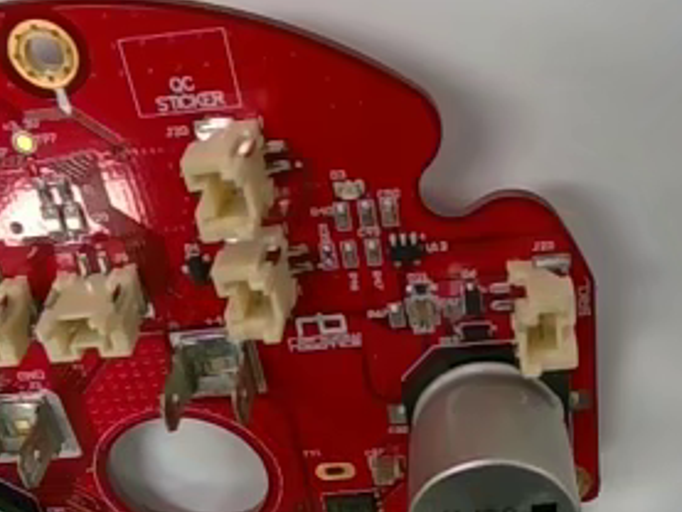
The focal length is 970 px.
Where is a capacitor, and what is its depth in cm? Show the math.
Location: (488, 468)
Endpoints: (409, 471), (574, 471)
Size in pixels = 574 - 409 = 165 px
Physical size ≈ 1.5 cm
Distance = focal length × physical size / size in pixels = 970 × 1.5 / 165 = 8.8 cm
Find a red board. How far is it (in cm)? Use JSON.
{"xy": [139, 84], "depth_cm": 8.3}
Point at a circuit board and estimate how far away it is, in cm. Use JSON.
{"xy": [40, 156], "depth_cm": 8.7}
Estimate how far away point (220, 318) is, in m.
0.096
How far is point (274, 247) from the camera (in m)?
0.088
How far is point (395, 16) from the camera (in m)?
0.095
